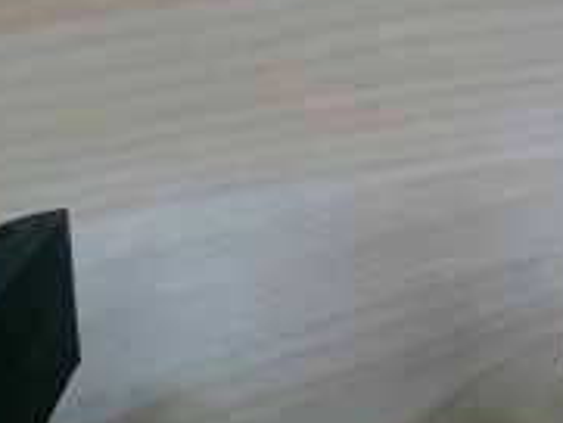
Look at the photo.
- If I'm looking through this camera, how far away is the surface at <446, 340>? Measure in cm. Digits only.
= 12.0
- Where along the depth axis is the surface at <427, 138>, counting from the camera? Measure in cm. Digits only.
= 14.2
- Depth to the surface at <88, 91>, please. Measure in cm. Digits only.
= 15.2
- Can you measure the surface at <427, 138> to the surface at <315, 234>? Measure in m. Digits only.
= 0.033
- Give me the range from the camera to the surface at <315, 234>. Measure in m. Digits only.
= 0.131
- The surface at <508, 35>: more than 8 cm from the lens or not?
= Yes
